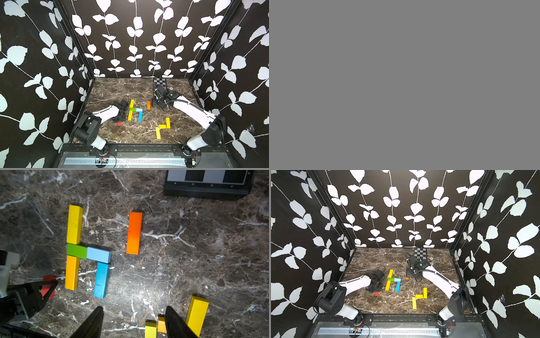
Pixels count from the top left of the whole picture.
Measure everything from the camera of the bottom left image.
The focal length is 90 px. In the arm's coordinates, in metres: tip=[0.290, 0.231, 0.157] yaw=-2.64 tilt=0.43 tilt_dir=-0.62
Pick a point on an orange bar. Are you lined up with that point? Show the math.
Orange bar: at (134, 233)
Where the gripper would land: (144, 272)
Gap right in the picture ≈ -0.025 m
Gap up in the picture ≈ 0.089 m
Picture right, in the arm's axes = (cos(yaw), sin(yaw)) = (cos(-2.64), sin(-2.64)) = (-0.877, -0.481)
Picture up, in the arm's axes = (-sin(yaw), cos(yaw)) = (0.481, -0.877)
Move = gap right × picture right + gap up × picture up = -0.025 × (-0.877, -0.481) + 0.089 × (0.481, -0.877) = (0.065, -0.066) m
New position = tip + move = (0.290, 0.231) + (0.065, -0.066) = (0.355, 0.165) m
Length of the move = √(0.065² + (-0.066)²) = 0.093 m
Lined up (within 0.02 m)? 0.093 ≥ 0.02, so no
